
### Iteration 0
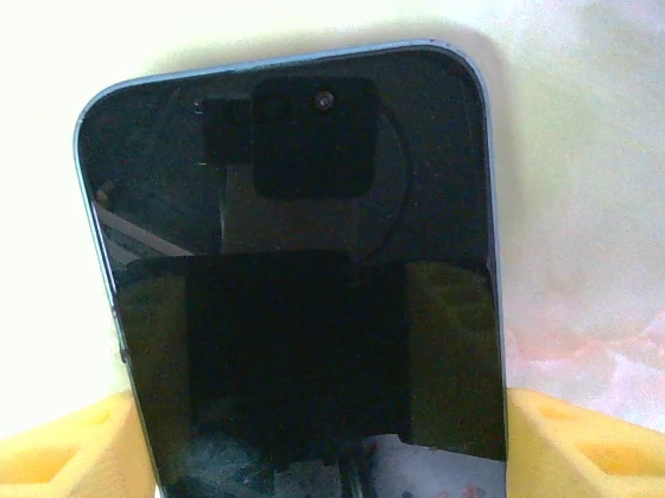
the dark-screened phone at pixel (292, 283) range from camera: 8.6 cm
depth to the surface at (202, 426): 8.8 cm
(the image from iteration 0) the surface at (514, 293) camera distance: 10.1 cm
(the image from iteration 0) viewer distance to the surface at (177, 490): 9.1 cm

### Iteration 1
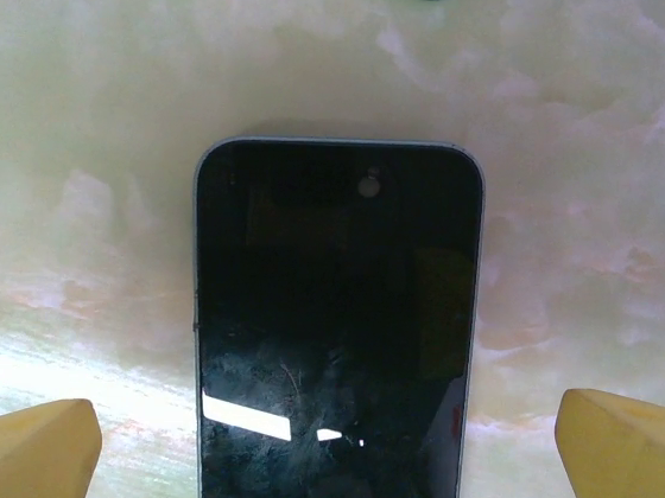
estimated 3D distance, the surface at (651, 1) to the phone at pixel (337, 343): 12.3 cm
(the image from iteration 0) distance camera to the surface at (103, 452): 6.9 cm
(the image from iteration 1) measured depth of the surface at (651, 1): 12.2 cm

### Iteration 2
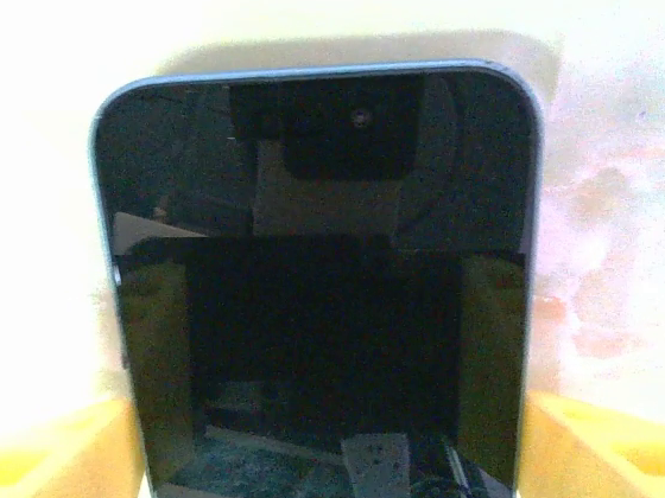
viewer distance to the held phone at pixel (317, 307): 8.0 cm
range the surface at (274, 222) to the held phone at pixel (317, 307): 1.7 cm

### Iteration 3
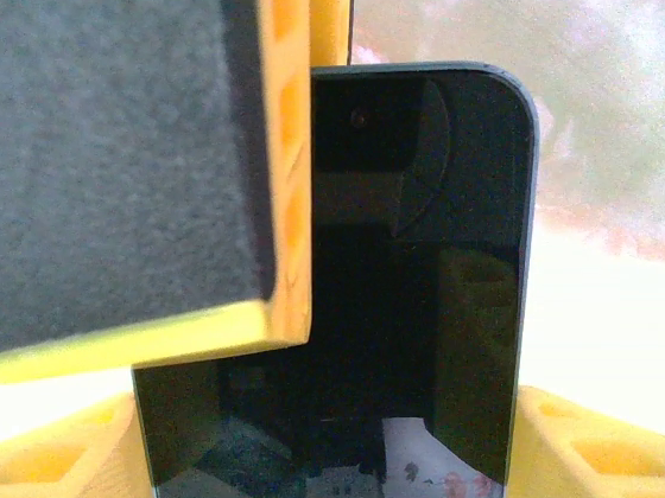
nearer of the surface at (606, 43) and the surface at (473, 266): The surface at (473, 266)
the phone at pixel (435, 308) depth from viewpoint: 8.3 cm

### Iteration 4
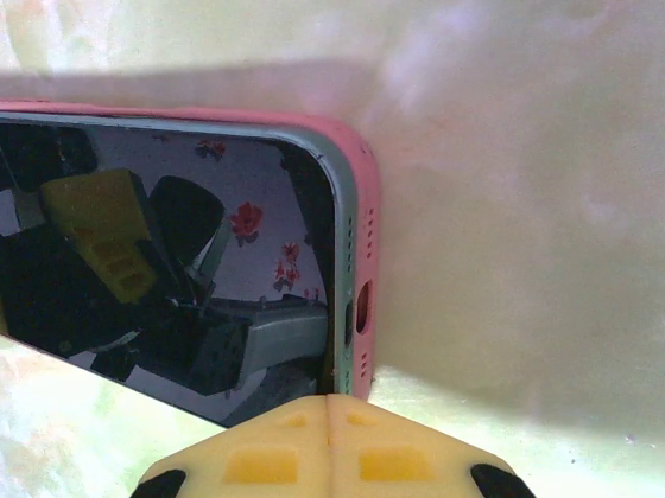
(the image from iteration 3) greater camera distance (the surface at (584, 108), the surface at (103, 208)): The surface at (584, 108)
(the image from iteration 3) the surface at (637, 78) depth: 15.8 cm
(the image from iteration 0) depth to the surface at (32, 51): 8.3 cm
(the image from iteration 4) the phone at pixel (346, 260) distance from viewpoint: 8.4 cm
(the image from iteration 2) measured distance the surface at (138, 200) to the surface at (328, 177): 3.1 cm
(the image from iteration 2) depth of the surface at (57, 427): 7.7 cm
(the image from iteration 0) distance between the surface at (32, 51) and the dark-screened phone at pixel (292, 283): 6.5 cm
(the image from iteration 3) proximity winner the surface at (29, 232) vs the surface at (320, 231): The surface at (29, 232)
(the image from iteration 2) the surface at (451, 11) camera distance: 7.8 cm
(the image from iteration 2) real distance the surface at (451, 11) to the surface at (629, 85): 3.5 cm
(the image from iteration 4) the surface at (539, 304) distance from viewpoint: 8.7 cm
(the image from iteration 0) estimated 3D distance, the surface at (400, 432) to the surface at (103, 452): 5.3 cm
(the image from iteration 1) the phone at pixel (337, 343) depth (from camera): 12.2 cm
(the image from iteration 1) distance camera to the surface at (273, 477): 12.9 cm
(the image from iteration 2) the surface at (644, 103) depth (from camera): 8.3 cm
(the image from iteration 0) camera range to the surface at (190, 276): 8.5 cm
